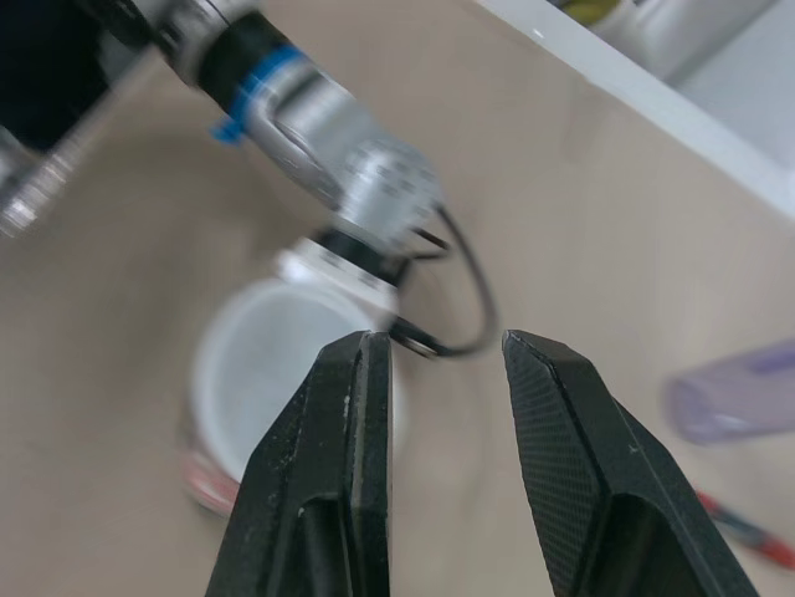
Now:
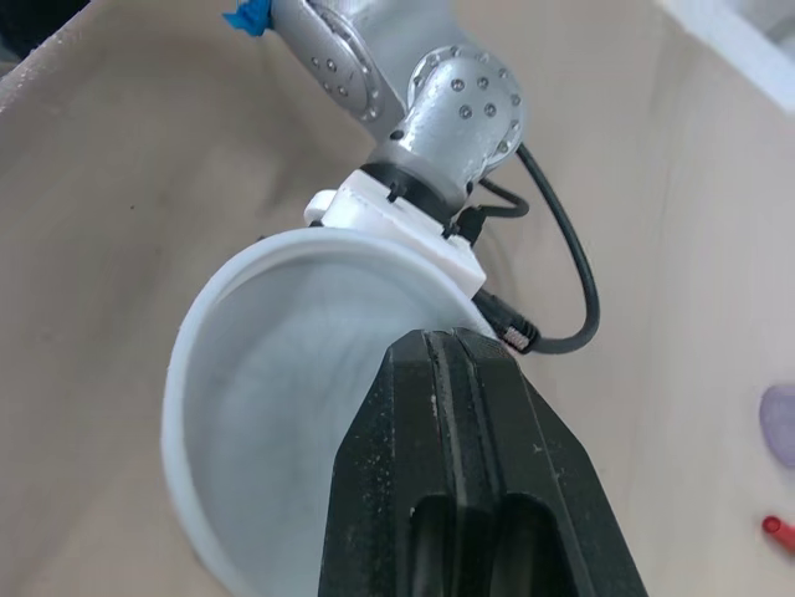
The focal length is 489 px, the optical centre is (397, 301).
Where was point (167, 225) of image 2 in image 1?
[170, 285]
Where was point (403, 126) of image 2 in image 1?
[341, 202]
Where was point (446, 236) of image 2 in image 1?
[371, 282]
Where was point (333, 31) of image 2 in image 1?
[289, 139]
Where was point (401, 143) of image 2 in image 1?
[341, 214]
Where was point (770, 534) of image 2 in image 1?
hidden
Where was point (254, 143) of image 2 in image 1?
[233, 216]
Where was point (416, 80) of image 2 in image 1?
[350, 168]
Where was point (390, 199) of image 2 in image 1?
[328, 259]
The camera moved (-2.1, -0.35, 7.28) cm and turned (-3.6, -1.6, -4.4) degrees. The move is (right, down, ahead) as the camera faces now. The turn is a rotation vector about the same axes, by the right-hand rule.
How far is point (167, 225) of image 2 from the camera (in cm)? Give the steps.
Same point in image 1: (170, 285)
Lens distortion: small
With the camera's turn undone = (170, 285) rotated by (3.6, 1.6, 4.4) degrees = (188, 238)
Shift in x = 188 - 167 = 21 px
Pixels from centre = 188 - 397 = -209 px
Depth = (focal length × move right - pixels from centre × move ahead) / shift = (489 × (-2.1) - (-209) × 7.28) / 21 = (-1026.9 - (-1521.52)) / 21 = 494.62 / 21 = 23.6 cm
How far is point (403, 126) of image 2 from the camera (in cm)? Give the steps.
Same point in image 1: (341, 202)
Lens distortion: small
With the camera's turn undone = (341, 202) rotated by (3.6, 1.6, 4.4) degrees = (363, 166)
Shift in x = 363 - 403 = -40 px
Pixels from centre = 363 - 397 = -34 px
Depth = (focal length × move right - pixels from centre × move ahead) / shift = (489 × (-2.1) - (-34) × 7.28) / (-40) = (-1026.9 - (-247.52)) / (-40) = -779.38 / (-40) = 19.5 cm
